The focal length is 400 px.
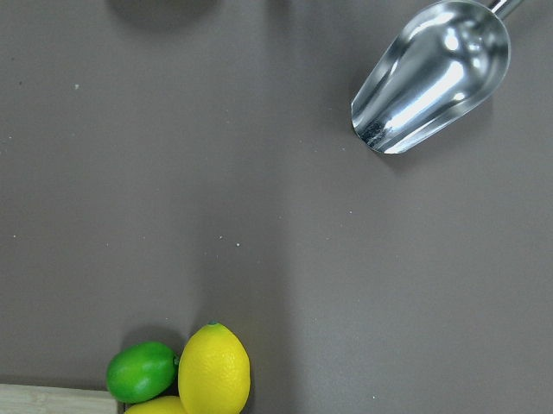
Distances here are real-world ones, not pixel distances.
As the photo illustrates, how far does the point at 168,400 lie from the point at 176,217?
18.0 cm

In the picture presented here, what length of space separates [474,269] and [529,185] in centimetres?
9.6

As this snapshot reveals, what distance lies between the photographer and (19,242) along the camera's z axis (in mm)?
440

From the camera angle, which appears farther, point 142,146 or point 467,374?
point 142,146

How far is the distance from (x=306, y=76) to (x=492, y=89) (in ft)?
0.564

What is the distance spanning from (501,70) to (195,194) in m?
0.308

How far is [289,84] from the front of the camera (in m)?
0.409

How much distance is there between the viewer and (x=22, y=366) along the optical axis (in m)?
0.436

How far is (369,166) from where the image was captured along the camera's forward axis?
0.398m

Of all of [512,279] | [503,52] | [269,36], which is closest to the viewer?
[503,52]

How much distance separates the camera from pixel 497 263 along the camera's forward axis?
1.252 ft

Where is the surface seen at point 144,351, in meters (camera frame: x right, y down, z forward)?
(-0.129, 0.142, 0.387)

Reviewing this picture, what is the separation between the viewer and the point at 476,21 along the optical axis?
34.8cm

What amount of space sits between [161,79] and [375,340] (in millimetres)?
348

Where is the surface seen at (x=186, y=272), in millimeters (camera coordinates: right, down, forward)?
(-95, 70, 417)

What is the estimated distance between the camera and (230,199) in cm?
41.3

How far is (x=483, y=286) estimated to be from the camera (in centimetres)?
38.3

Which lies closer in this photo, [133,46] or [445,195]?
[445,195]

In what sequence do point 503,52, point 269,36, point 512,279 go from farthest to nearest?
1. point 269,36
2. point 512,279
3. point 503,52

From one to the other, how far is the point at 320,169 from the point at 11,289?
0.362 m

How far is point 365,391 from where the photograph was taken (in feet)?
1.288

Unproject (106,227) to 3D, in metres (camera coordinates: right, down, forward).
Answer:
(-0.183, 0.023, 0.429)
